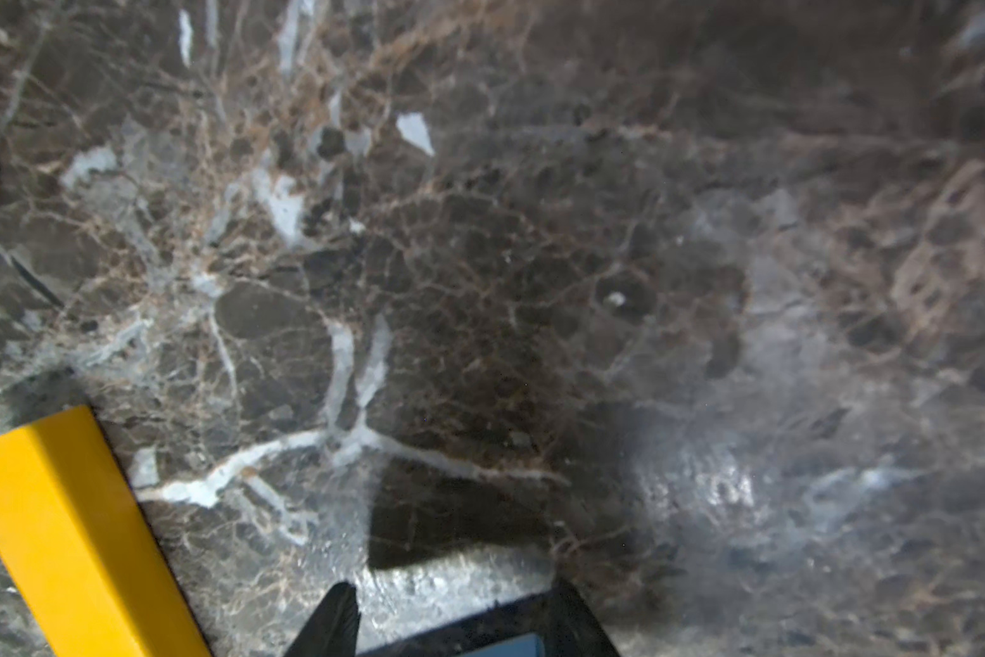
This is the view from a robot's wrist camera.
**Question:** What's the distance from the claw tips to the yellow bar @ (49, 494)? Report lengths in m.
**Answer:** 0.092m

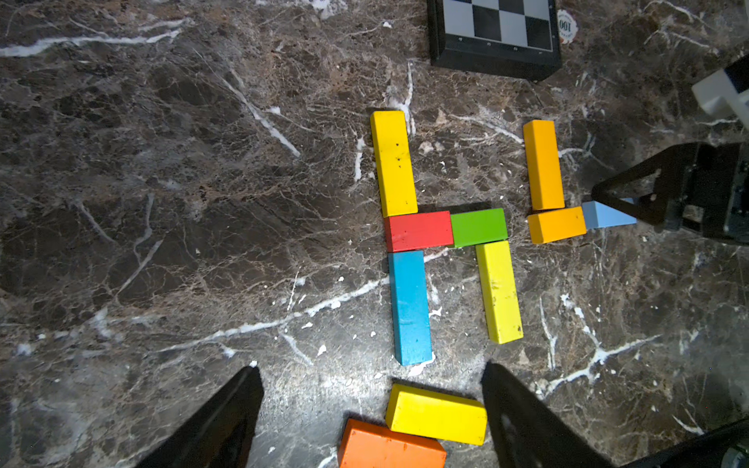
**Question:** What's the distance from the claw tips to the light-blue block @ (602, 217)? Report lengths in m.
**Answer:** 0.326m

